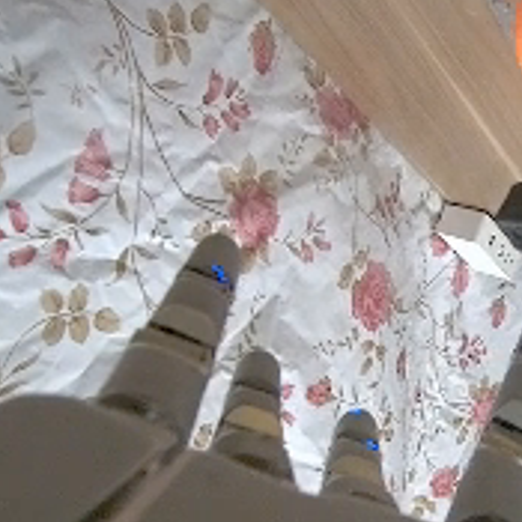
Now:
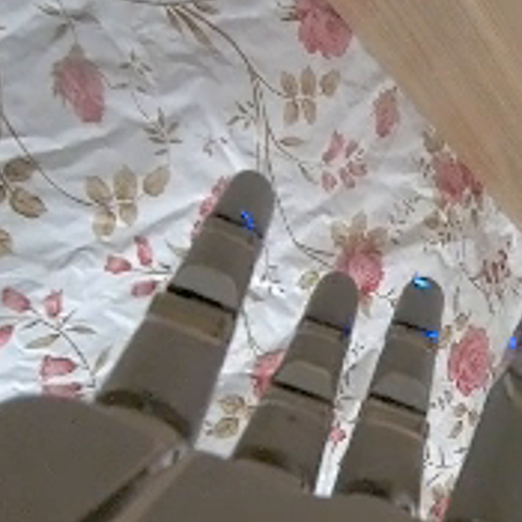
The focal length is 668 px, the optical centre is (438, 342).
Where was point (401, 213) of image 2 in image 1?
[290, 153]
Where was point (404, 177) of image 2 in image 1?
[289, 115]
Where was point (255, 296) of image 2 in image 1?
[148, 254]
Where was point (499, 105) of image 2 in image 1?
[383, 35]
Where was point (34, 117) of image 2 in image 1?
out of view
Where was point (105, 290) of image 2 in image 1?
out of view
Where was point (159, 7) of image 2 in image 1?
out of view
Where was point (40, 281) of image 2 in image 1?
out of view
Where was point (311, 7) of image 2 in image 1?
out of view
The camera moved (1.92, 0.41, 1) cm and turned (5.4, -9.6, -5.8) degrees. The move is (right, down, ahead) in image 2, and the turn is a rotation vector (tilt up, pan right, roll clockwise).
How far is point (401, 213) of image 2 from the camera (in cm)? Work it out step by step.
Match in image 1: (290, 153)
Lens distortion: small, but non-square pixels can throw off triangulation
Depth: about 67.7 cm
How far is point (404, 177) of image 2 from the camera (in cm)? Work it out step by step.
Match in image 1: (289, 115)
Lens distortion: small, but non-square pixels can throw off triangulation
Depth: about 67.7 cm
